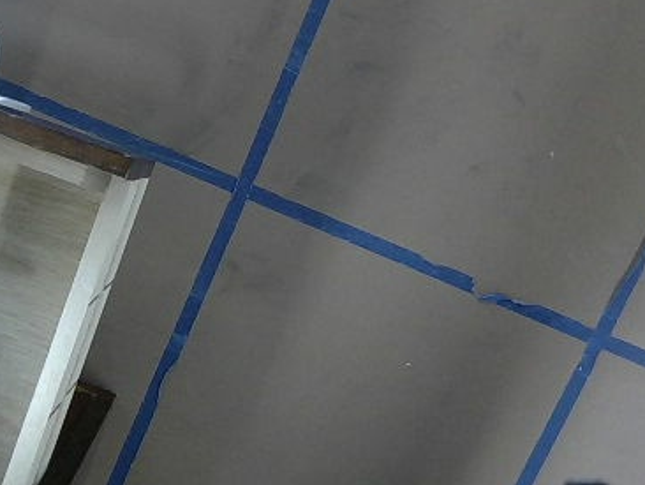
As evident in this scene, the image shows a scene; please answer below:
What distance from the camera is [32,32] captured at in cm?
47.5

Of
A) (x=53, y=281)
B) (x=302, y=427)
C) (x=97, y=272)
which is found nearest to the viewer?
(x=97, y=272)

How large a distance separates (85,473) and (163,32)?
0.288 metres

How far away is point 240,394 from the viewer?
0.524 meters

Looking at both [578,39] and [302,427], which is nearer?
[578,39]

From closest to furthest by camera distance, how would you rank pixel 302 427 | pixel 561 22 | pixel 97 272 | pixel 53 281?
pixel 97 272
pixel 53 281
pixel 561 22
pixel 302 427

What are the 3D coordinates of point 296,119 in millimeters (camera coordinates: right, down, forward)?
(-15, -75, 491)

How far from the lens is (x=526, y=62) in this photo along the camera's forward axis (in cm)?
49.0

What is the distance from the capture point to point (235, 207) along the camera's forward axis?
501 millimetres

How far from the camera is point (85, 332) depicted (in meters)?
0.366

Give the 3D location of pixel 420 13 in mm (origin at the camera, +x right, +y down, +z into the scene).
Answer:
(58, -136, 482)

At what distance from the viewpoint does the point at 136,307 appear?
51.1 cm

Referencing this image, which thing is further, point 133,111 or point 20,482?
point 133,111

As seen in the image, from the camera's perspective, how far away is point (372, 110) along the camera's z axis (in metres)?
0.492

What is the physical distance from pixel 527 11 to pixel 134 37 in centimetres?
23.3

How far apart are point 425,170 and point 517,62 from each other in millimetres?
83

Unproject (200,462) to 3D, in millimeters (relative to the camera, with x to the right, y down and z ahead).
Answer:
(-80, 143, 532)

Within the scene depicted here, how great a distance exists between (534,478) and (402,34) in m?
0.293

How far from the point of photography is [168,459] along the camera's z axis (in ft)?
1.742

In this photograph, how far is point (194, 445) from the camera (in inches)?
20.85

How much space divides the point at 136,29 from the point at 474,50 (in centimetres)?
20.2

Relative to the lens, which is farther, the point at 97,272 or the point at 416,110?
the point at 416,110

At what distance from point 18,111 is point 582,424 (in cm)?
39.2
